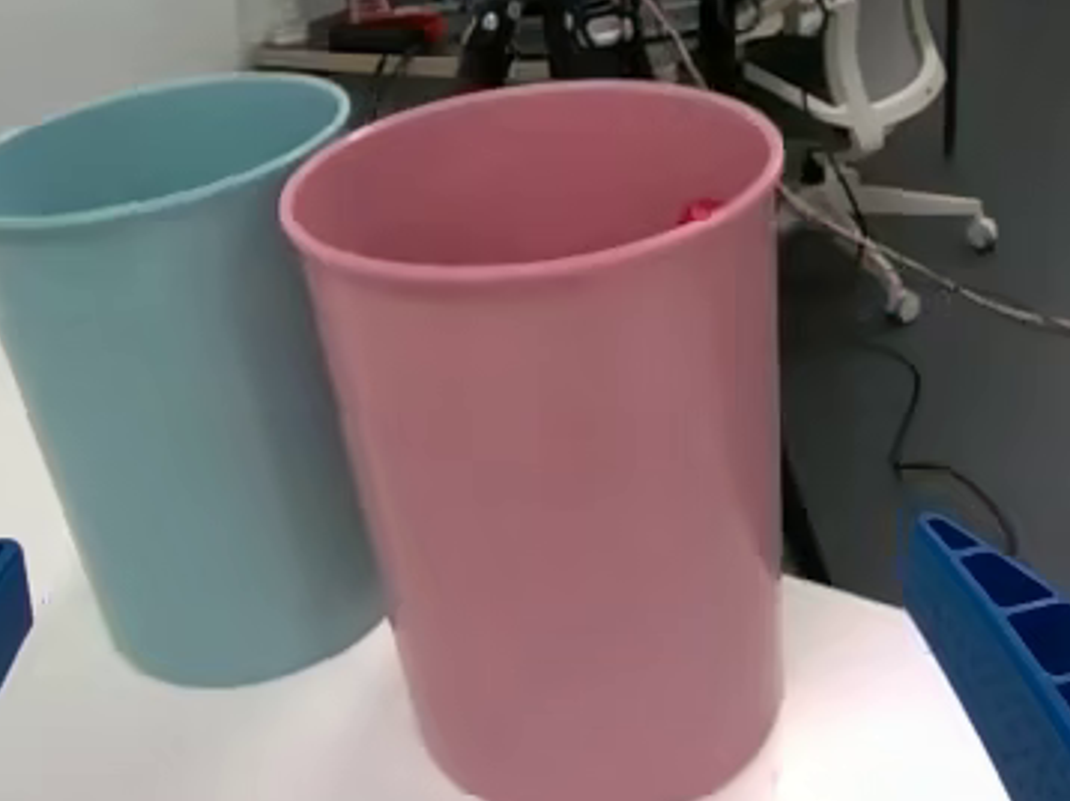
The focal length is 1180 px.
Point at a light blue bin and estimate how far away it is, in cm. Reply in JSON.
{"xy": [174, 372], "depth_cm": 42.7}
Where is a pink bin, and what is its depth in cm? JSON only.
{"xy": [566, 461], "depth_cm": 33.8}
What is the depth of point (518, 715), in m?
0.390
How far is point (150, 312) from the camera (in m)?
0.416
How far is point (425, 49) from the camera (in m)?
1.857
